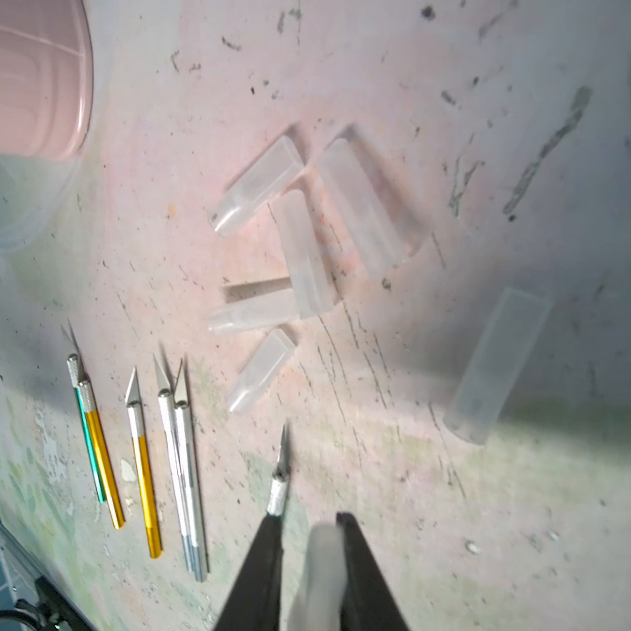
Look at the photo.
The side offset from the fingertips to the blurred cap at (322, 573) works out to 0.4 cm to the right.
